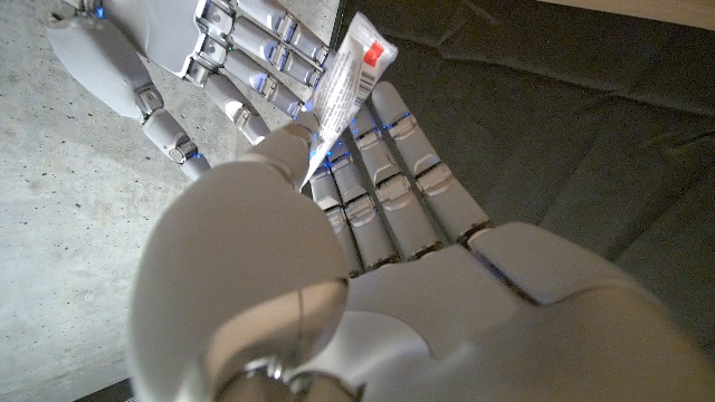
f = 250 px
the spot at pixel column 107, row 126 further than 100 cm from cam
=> no
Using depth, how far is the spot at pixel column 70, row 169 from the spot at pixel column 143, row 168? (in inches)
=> ~5.1 in
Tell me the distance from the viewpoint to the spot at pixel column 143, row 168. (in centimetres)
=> The spot at pixel column 143, row 168 sits about 66.0 cm away.
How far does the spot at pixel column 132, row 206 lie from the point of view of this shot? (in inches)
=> Roughly 27.3 in.
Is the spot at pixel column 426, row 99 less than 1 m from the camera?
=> yes
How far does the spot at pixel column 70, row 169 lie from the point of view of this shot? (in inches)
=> 22.6 in.
